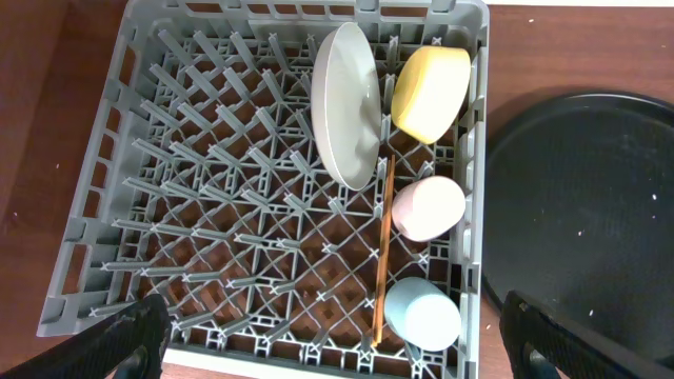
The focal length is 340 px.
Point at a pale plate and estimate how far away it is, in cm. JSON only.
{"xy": [348, 105], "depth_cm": 42.8}
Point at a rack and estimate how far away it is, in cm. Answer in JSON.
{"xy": [212, 212], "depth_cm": 48.7}
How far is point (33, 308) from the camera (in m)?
0.50
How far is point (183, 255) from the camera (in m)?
0.48
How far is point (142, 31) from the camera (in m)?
0.50
